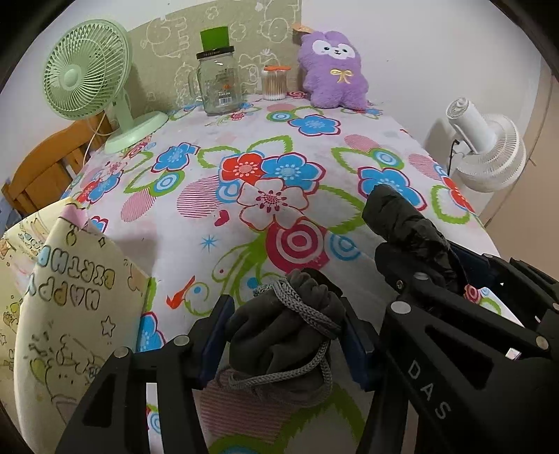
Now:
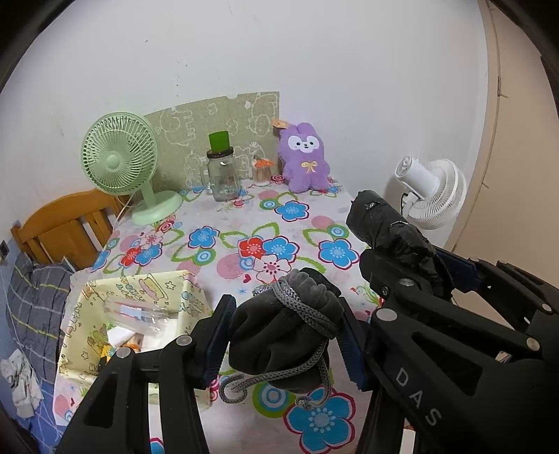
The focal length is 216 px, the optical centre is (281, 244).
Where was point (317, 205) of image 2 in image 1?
[352, 123]
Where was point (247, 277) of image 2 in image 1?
[223, 215]
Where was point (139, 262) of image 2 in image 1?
[91, 199]
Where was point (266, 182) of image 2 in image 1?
[280, 96]
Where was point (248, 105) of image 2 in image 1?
[260, 7]
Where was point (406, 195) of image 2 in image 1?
[457, 142]
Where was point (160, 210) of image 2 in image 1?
[136, 132]
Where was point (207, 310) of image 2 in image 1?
[129, 279]
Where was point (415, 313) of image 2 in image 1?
on the gripper
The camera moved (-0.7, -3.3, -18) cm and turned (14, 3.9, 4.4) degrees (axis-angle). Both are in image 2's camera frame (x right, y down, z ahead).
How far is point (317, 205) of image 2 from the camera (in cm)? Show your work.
Match in image 1: (352, 123)
Lens distortion: too large to triangulate
Estimated depth ≈ 54.1 cm
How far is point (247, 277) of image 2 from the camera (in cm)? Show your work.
Match in image 1: (223, 215)
Lens distortion: small
Without the rotation = (223, 215) rotated by (-14, -3.9, -4.4) degrees = (207, 273)
Disparity in x = 207 − 247 = -40 px
Pixels from centre = 207 − 281 = -74 px
Depth = (focal length × move right − pixels from centre × move ahead) / disparity = (216 × (-0.7) − (-74) × (-18)) / (-40) = (-151.2 − 1332) / (-40) = -1483.2 / (-40) = 37.1 cm
